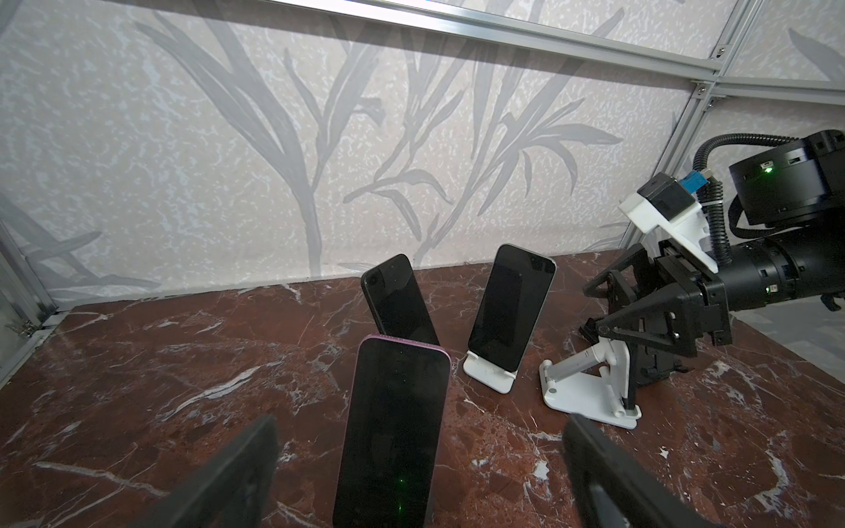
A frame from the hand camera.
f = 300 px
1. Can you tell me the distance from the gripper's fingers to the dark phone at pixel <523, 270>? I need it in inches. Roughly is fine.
Around 12 in, I'd say.
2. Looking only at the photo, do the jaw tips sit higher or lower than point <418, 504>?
The jaw tips are higher in the photo.
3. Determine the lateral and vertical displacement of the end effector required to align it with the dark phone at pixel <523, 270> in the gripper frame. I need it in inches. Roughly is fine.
Shift 5 in right and 3 in down.
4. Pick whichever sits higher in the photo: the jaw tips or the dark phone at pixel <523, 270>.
The dark phone at pixel <523, 270> is higher in the photo.
